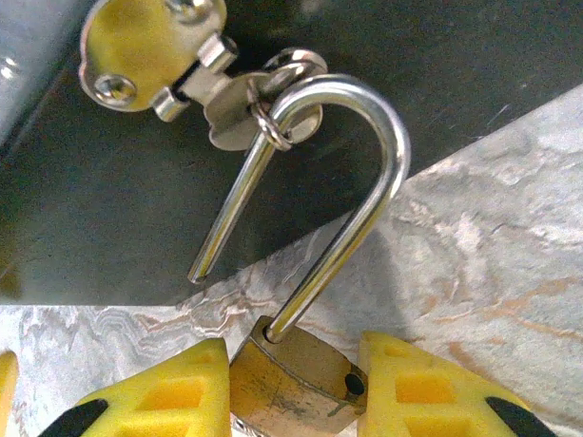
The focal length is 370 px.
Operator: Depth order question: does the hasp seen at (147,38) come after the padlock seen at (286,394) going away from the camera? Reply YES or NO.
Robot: NO
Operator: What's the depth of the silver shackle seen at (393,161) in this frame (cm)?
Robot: 5.9 cm from the camera.
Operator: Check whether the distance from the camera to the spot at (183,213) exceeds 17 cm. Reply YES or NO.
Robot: NO
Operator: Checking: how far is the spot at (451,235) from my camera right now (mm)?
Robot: Estimated at 94 mm.
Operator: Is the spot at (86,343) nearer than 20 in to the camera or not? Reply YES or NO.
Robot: YES
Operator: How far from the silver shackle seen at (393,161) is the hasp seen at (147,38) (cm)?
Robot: Looks like 3.9 cm.
